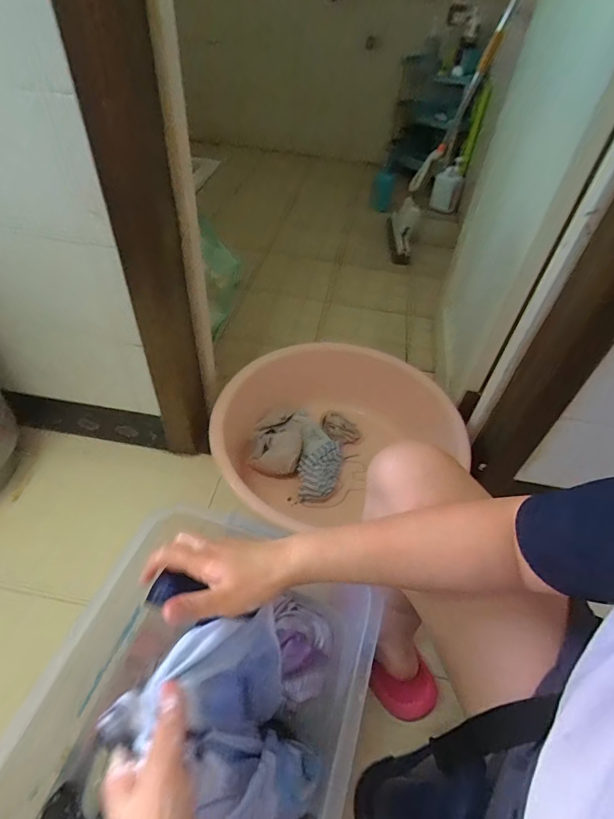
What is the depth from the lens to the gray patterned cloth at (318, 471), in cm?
103.5
